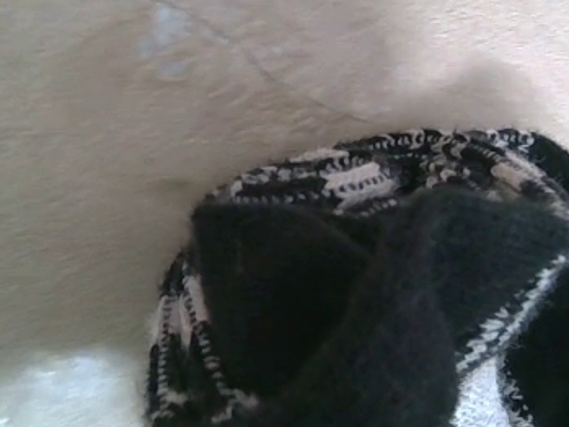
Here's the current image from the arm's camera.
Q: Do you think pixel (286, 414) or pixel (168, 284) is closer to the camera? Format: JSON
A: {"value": "pixel (286, 414)"}
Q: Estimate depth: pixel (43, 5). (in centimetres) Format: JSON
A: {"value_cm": 8.0}
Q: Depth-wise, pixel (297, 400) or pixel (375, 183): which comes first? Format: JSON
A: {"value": "pixel (297, 400)"}
